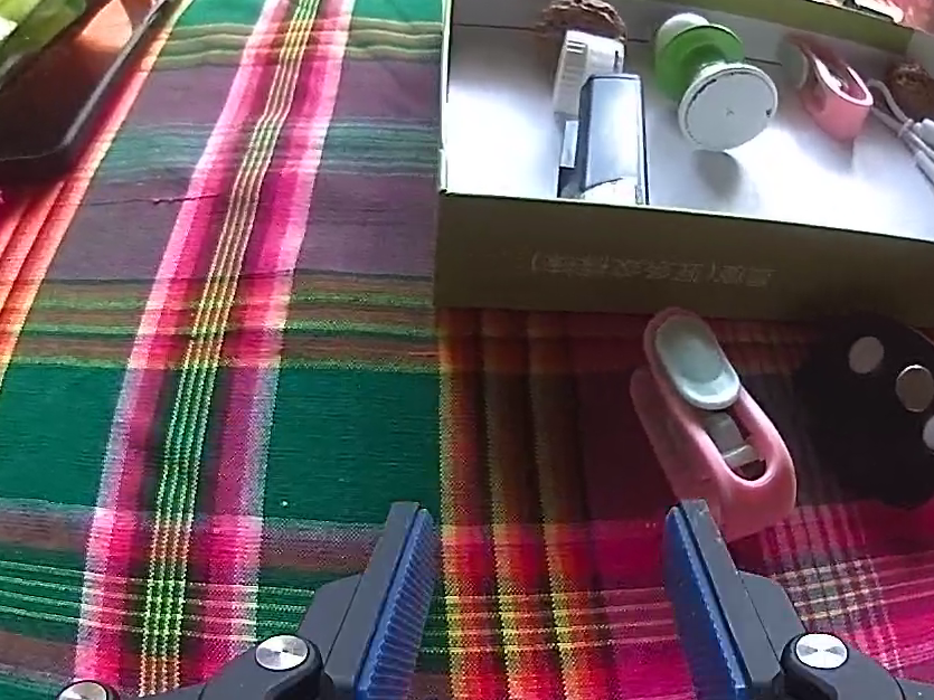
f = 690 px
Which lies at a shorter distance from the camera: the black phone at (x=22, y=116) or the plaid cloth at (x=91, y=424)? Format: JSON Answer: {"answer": "plaid cloth"}
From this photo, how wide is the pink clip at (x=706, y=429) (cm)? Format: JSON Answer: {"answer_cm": 2.3}
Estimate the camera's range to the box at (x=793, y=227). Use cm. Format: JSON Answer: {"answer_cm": 14.7}
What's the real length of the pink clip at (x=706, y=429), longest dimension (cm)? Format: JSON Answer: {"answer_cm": 4.8}
